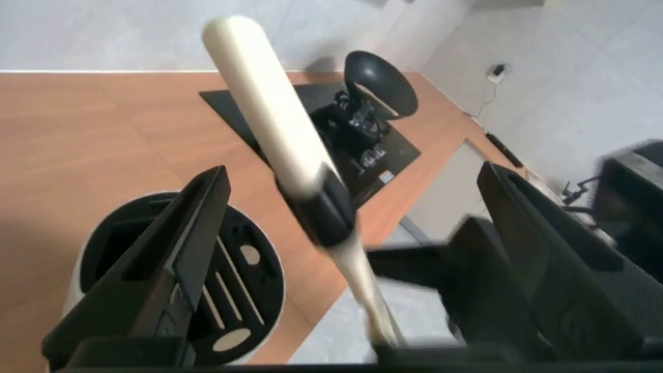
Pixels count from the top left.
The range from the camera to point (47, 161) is 18 inches.
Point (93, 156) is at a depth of 19 inches.
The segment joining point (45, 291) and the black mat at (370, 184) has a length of 23 inches.
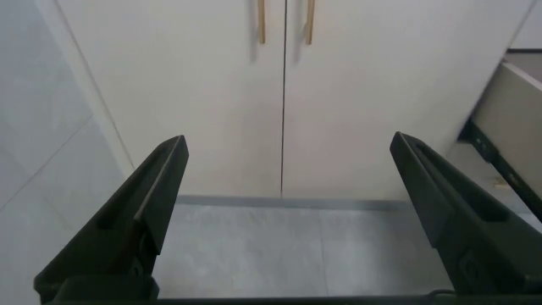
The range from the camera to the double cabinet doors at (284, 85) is 23 inches.
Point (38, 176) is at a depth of 20 inches.
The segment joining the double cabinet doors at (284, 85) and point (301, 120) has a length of 4 inches.
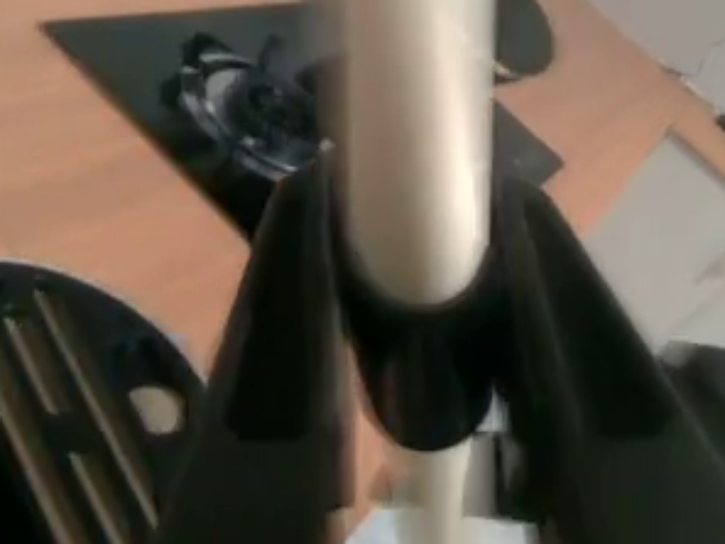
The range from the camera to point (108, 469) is 10 inches.
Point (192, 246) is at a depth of 26 inches.
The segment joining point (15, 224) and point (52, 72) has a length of 7 inches.
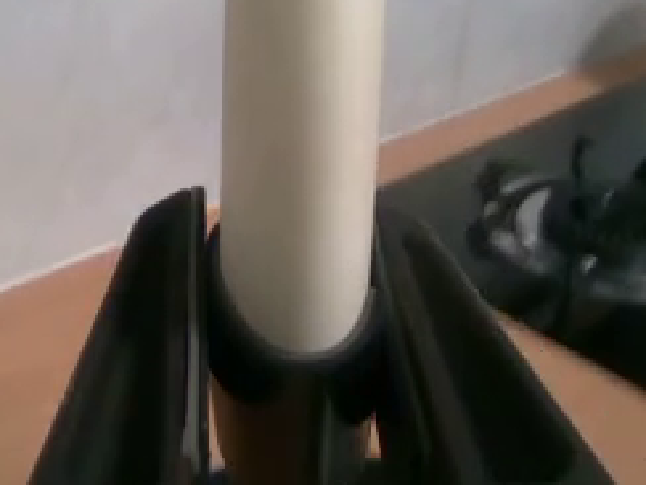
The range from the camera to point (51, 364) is 23 inches.
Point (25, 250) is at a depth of 26 inches.
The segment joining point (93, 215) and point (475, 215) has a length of 12 inches.
